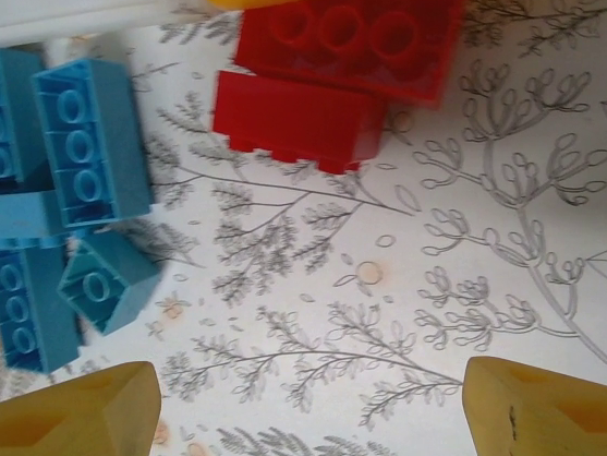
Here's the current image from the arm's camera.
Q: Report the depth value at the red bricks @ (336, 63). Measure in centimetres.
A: 12.4 centimetres
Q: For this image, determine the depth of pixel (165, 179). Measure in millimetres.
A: 185 millimetres
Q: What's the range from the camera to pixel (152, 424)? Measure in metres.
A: 0.092 metres
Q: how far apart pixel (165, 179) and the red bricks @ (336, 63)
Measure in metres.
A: 0.096 metres
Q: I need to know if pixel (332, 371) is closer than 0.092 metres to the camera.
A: no
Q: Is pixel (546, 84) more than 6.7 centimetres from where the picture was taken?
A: yes
